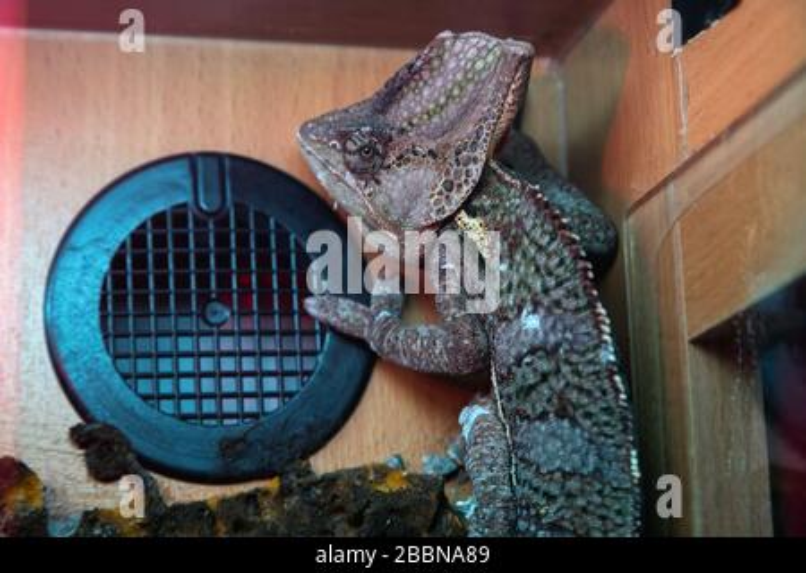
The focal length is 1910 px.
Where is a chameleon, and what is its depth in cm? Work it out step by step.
Position in the image: (541, 290)
Opposite edges: (402, 68), (588, 534)
Apparent size = sqrt((588 - 402)^2 + (534 - 68)^2) = 502 px
Real size: about 10.7 cm
Distance from the camera = focal length * real size / apparent size = 1910 * 10.7 / 502 = 40.7 cm
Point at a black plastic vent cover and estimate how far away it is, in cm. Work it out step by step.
Position in the image: (203, 319)
Opposite edges: (131, 172), (274, 470)
Apparent size = sqrt((274 - 131)^2 + (470 - 172)^2) = 331 px
Real size: about 7.2 cm
Distance from the camera = focal length * real size / apparent size = 1910 * 7.2 / 331 = 41.5 cm
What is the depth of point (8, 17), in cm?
41.4
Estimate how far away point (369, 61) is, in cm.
44.4
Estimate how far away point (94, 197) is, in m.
0.426
